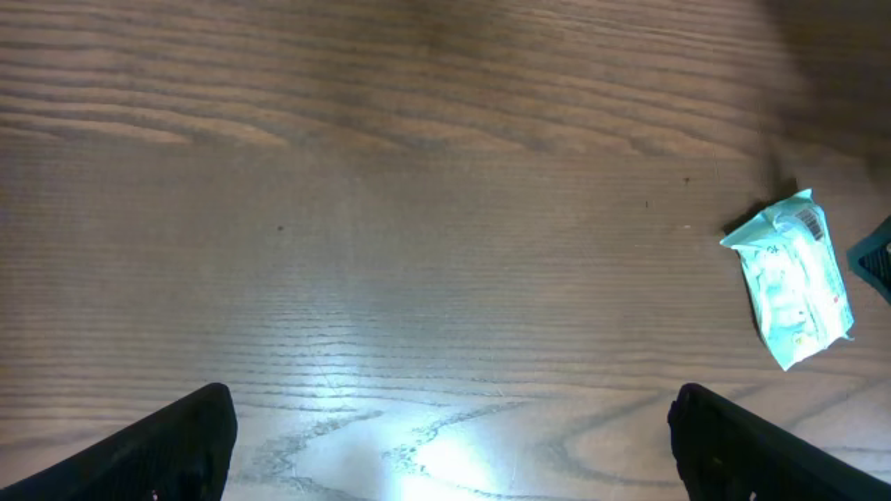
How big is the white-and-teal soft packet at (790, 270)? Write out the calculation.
True size ≈ 11.7 cm
Edge pixels: (764, 211), (825, 347)
Size in the image = √((825 - 764)² + (347 - 211)²) = 149 px
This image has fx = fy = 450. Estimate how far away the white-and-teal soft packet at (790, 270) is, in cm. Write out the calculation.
Depth = focal length × true size / size in the image = 450 × 11.7 / 149 = 35.3 cm
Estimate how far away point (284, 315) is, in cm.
30.3
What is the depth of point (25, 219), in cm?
27.6
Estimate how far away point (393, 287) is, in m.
0.31
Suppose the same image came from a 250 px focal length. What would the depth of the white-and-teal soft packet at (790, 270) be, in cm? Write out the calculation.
Depth = focal length × true size / size in the image = 250 × 11.7 / 149 = 19.6 cm
